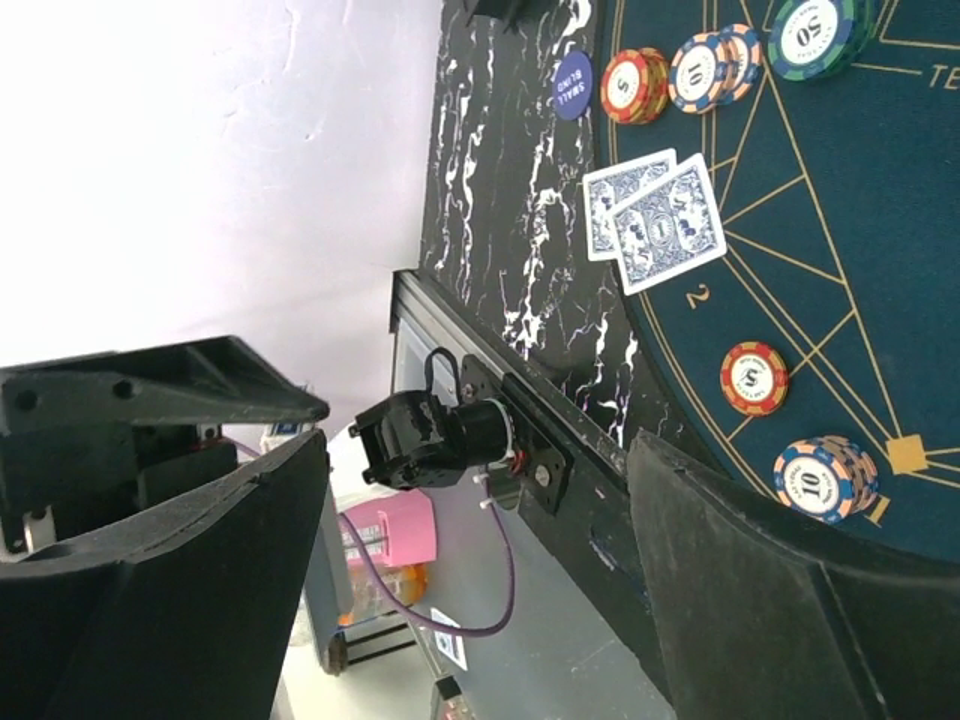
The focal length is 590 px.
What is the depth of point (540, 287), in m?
0.518
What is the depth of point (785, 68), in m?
0.274
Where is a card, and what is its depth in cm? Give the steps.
Pixel: (668, 228)
Opposite edges: (647, 187), (684, 271)
Size in pixels = sqrt((684 - 647)**2 + (271 - 187)**2) = 92 px
Real size ~ 6.2 cm
Distance = focal length * real size / size in pixels = 590 * 6.2 / 92 = 39.8 cm
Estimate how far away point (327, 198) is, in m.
0.708
